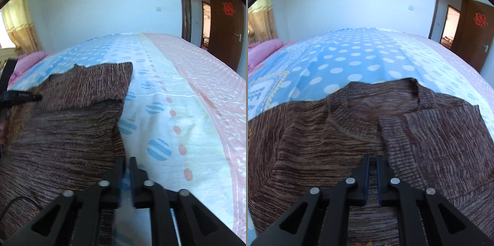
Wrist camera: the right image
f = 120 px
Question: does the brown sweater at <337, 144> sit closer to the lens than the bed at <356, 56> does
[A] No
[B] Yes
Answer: B

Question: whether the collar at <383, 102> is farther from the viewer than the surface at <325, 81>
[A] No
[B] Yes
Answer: A

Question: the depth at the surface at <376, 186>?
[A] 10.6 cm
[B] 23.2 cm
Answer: A

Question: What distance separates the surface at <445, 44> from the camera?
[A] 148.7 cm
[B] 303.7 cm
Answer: B

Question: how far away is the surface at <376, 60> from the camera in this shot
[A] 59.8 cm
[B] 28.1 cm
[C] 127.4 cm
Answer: B

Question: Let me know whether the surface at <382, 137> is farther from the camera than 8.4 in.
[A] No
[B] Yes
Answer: A

